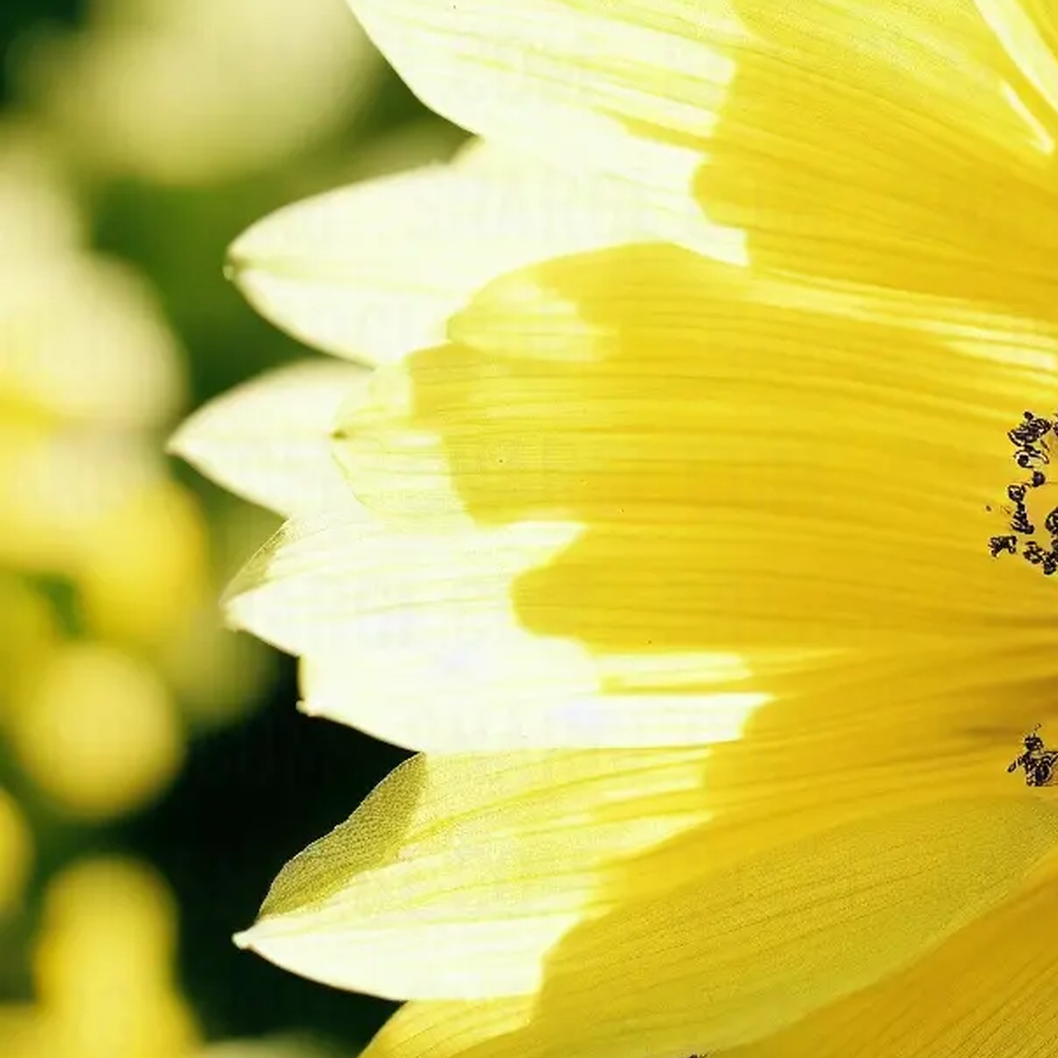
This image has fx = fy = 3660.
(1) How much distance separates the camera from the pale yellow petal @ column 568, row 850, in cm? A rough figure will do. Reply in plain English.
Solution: The depth of the pale yellow petal @ column 568, row 850 is 13 centimeters.
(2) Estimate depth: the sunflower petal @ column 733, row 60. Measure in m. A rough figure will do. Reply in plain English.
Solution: The sunflower petal @ column 733, row 60 appears at a camera distance of 0.13 meters.
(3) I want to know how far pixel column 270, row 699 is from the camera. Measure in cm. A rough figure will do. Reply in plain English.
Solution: The z-distance from the camera to pixel column 270, row 699 is 17 centimeters.
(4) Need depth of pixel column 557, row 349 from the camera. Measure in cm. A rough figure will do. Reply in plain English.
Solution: From the viewpoint of this photo, pixel column 557, row 349 is 14 centimeters away.
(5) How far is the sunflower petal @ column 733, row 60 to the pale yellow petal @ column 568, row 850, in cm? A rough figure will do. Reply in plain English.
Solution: The distance from the sunflower petal @ column 733, row 60 to the pale yellow petal @ column 568, row 850 is 3 centimeters.
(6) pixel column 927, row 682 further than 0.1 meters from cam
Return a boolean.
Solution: True
